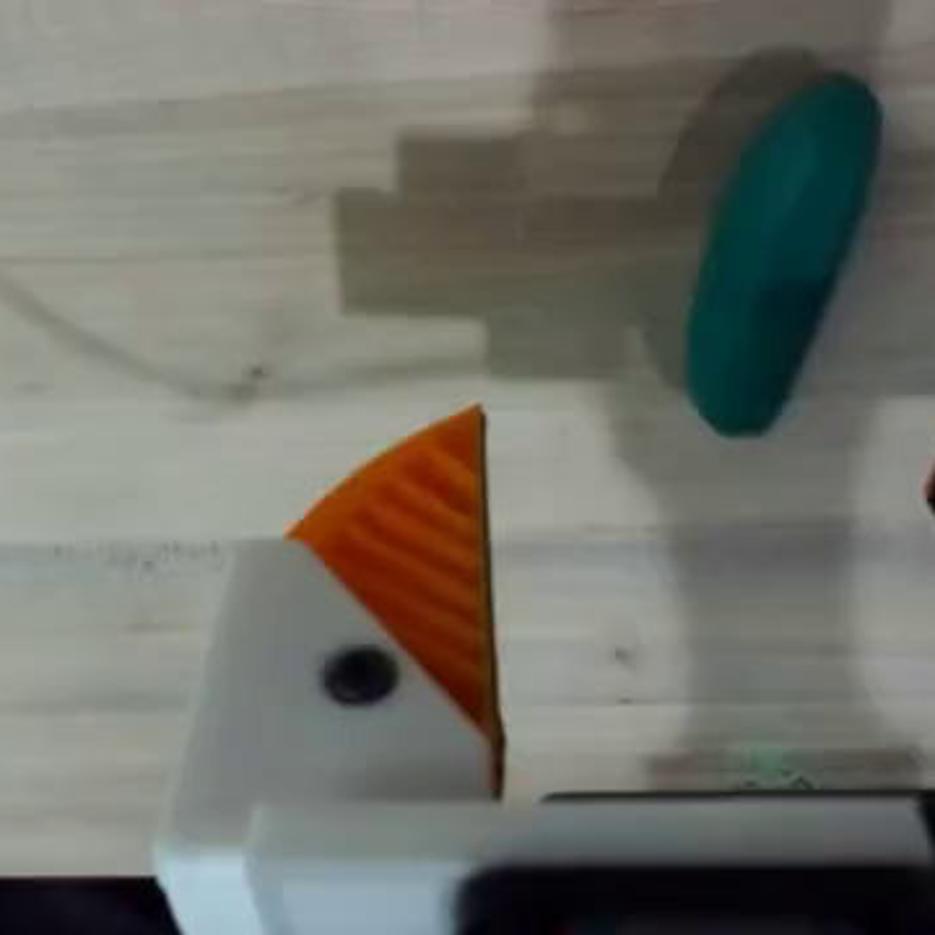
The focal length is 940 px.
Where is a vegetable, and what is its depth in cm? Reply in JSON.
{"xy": [780, 248], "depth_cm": 20.3}
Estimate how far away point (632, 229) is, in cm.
23.1
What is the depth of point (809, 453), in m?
0.259
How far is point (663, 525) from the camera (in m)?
0.274
